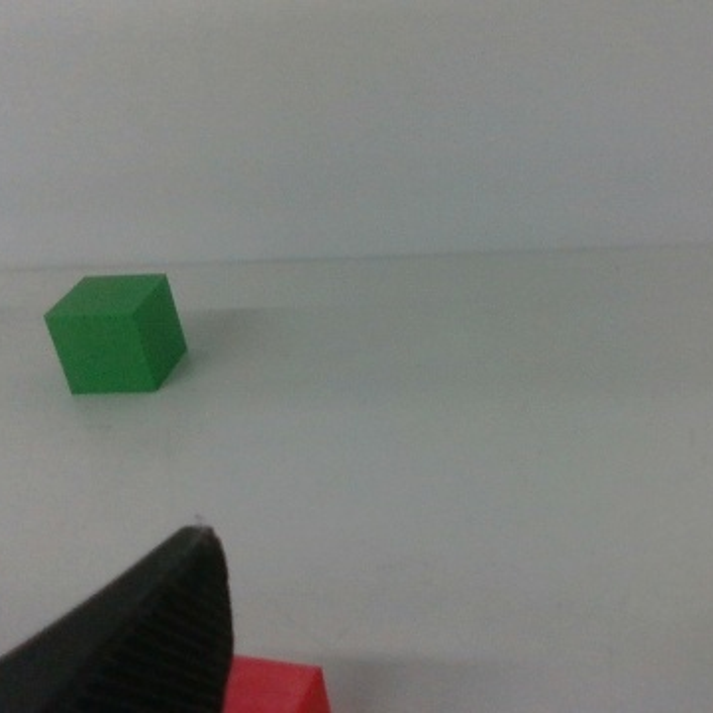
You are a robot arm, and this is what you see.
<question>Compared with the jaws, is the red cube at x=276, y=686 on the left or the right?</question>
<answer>Left.</answer>
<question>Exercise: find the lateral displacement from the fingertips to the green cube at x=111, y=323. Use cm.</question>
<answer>Left: 18.9 cm.</answer>
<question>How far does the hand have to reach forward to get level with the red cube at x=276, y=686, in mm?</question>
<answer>99 mm.</answer>
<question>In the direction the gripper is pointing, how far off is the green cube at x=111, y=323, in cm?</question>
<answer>35.3 cm.</answer>
